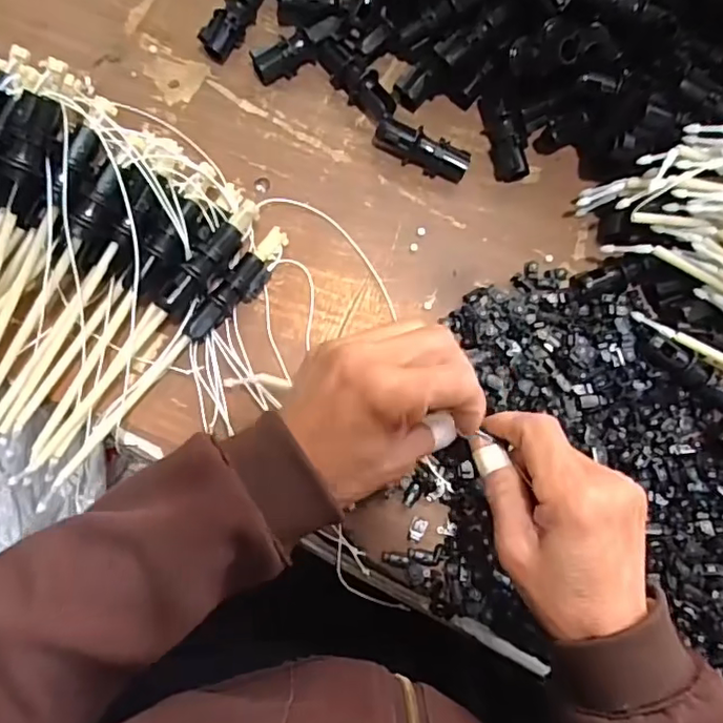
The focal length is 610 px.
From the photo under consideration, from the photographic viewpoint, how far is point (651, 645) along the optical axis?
26.4 cm

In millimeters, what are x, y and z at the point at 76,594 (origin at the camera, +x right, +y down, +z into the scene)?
(-113, 93, 243)

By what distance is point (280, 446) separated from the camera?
0.888 feet

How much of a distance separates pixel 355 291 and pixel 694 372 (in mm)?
222

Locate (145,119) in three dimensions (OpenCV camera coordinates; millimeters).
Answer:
(-149, -167, 421)

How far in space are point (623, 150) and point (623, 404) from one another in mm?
160

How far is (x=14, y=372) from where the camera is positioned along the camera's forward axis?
36.8 centimetres

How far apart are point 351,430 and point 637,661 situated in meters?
0.158

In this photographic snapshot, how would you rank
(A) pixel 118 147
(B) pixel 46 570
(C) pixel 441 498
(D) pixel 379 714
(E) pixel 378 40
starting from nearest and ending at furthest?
(B) pixel 46 570
(D) pixel 379 714
(A) pixel 118 147
(C) pixel 441 498
(E) pixel 378 40

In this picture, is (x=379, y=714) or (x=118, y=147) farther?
(x=118, y=147)

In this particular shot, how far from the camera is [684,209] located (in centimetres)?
37.5

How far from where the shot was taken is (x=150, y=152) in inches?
14.25

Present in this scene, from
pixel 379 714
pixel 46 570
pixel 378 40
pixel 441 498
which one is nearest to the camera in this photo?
pixel 46 570

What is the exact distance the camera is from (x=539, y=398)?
39.4cm

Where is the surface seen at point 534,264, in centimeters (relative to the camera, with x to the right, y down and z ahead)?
(11.8, -6.6, 41.7)

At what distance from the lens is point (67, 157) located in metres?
0.346

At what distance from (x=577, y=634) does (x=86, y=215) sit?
1.108 feet

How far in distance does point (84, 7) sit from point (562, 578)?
0.483 m

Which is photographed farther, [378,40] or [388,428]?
[378,40]

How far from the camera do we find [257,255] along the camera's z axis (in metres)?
0.399

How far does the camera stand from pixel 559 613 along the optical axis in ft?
0.899

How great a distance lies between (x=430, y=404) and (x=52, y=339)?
0.241 meters

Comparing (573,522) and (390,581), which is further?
(390,581)
